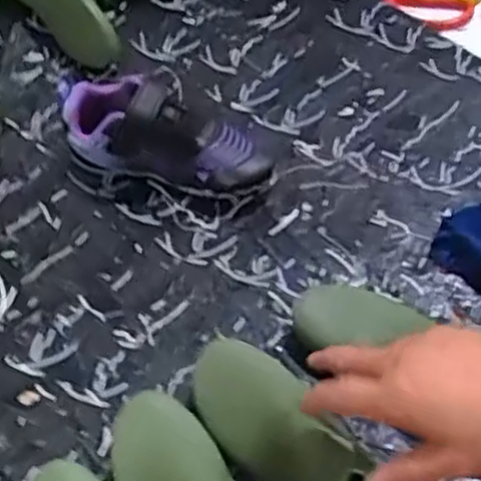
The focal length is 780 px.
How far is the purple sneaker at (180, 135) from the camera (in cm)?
68.4
